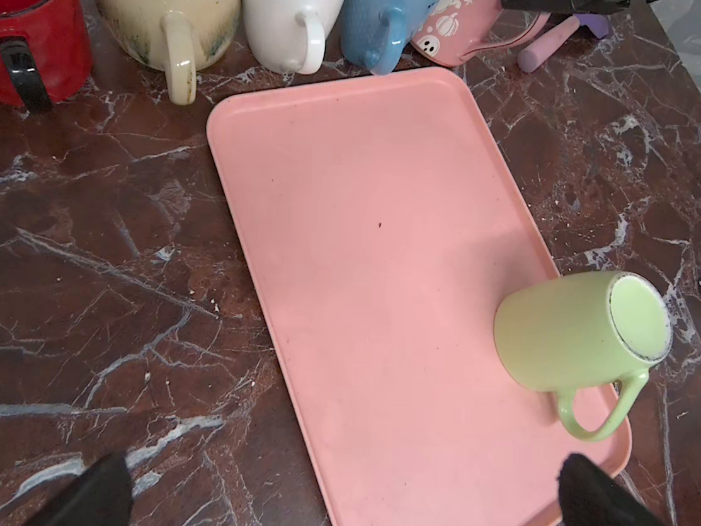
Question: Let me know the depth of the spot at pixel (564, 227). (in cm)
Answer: 43.8

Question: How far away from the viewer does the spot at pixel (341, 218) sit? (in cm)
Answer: 35.5

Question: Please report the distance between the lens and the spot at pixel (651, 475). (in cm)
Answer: 38.7

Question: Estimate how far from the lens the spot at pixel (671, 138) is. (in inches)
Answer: 21.4

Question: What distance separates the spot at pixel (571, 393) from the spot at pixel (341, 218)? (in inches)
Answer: 8.9

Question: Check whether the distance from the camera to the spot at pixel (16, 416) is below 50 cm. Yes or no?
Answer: yes

